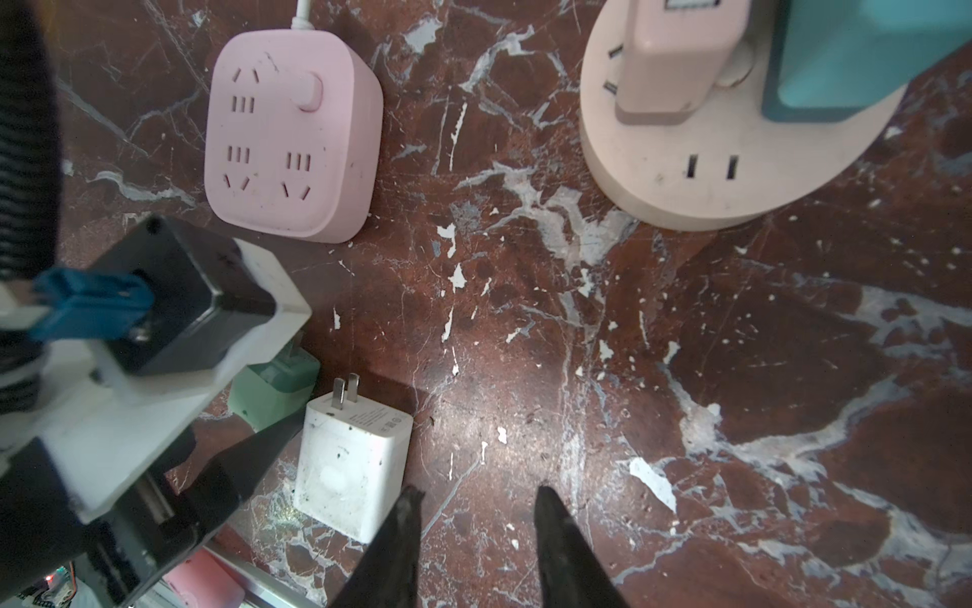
Q: With pixel x growing to the right, is the gripper's x-coordinate smaller or larger than the pink adapter at x=295, y=96's in the camera image?
A: larger
Q: If this image were displayed mirrored, would the pink adapter at x=295, y=96 show up on the left or right half?
A: right
